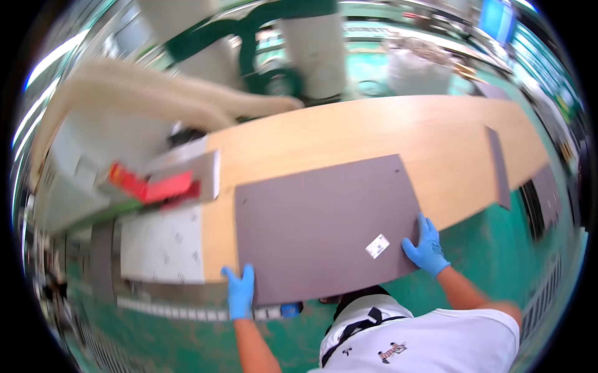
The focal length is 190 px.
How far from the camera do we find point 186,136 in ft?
2.802

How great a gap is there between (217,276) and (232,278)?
0.100 meters

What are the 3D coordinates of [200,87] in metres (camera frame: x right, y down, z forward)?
(-0.471, -0.448, 0.709)

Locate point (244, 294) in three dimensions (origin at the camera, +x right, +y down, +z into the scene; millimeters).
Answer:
(-144, 275, 399)

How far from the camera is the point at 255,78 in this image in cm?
148.8

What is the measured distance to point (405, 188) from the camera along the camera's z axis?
53.9cm

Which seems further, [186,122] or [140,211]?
[186,122]

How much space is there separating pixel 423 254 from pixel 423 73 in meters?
2.175

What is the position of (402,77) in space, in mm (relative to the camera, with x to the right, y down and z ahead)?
(1204, -1280, 1804)

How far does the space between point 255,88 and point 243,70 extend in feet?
0.703

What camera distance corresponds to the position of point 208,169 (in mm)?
659

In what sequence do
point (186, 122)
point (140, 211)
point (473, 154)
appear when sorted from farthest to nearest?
1. point (186, 122)
2. point (140, 211)
3. point (473, 154)

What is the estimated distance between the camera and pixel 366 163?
587 millimetres

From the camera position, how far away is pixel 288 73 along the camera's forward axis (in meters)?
1.574

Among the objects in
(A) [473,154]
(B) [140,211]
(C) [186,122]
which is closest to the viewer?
(A) [473,154]

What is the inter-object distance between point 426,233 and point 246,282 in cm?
49.0

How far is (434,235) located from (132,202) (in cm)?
114.1

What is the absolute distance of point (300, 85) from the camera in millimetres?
1704

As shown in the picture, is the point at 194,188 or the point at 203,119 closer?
the point at 194,188

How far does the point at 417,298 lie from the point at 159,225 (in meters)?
1.685

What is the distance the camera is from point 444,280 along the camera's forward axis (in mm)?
314

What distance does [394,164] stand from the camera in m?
0.569
